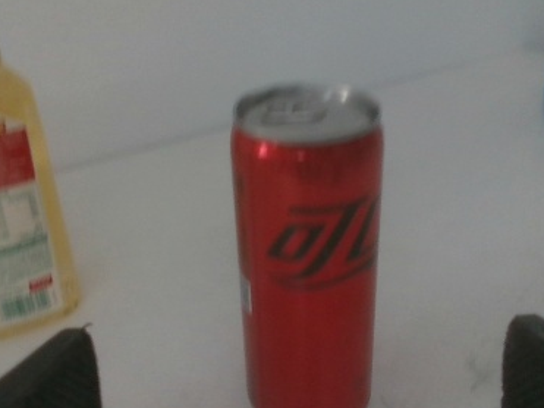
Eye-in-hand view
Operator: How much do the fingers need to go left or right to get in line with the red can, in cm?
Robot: Roughly 0.6 cm to the right.
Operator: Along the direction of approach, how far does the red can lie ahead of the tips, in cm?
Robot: It's 11.2 cm.
